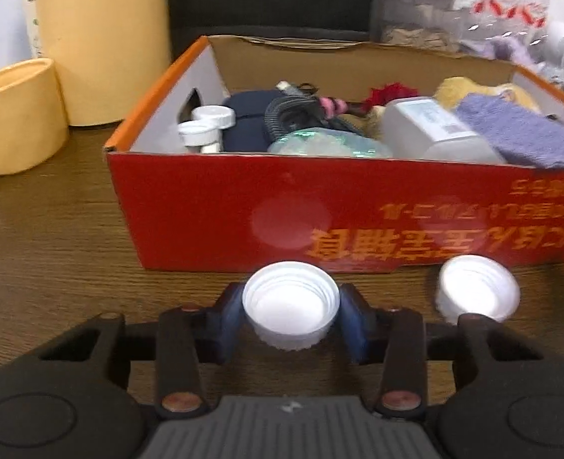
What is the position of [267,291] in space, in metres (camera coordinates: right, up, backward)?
(-0.006, -0.025, -0.150)

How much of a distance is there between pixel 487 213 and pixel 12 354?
0.24 m

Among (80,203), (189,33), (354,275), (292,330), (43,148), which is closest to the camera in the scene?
(292,330)

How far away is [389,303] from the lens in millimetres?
172

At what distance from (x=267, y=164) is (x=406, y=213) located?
0.06 meters

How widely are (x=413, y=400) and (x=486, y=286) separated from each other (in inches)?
4.97

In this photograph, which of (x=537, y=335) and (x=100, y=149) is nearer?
(x=537, y=335)

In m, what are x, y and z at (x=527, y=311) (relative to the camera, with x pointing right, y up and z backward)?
(0.128, -0.046, -0.163)

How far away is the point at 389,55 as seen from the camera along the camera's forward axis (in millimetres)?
317

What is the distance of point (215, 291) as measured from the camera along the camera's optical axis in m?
0.18

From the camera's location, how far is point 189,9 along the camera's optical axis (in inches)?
15.17

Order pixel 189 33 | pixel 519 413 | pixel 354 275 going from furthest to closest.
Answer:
pixel 189 33 → pixel 354 275 → pixel 519 413

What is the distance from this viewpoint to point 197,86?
0.873 feet

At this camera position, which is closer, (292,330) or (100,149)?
(292,330)

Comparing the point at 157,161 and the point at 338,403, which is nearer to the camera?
the point at 338,403

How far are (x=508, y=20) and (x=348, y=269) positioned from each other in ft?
1.68

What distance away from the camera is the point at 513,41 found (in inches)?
12.85

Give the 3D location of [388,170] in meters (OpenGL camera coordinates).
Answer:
(0.042, 0.023, -0.141)

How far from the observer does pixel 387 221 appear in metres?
0.16

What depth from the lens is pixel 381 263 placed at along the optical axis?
18.0cm

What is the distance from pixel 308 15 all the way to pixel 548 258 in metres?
0.37

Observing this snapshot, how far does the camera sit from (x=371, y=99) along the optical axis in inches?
12.27

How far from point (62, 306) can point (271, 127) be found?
0.518ft
